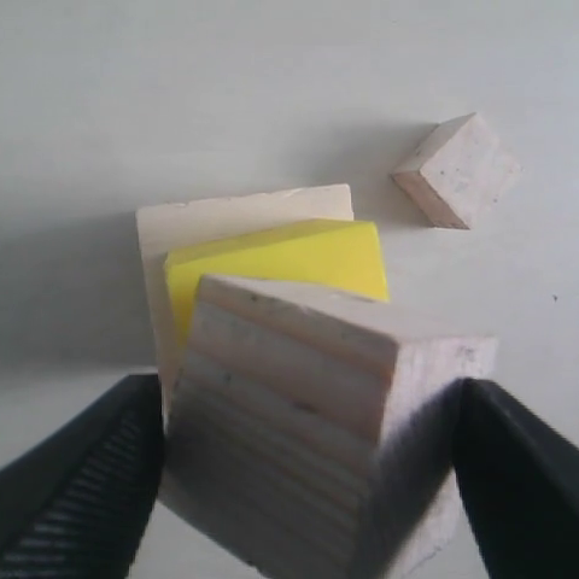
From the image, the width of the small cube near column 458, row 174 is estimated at 2 inches.
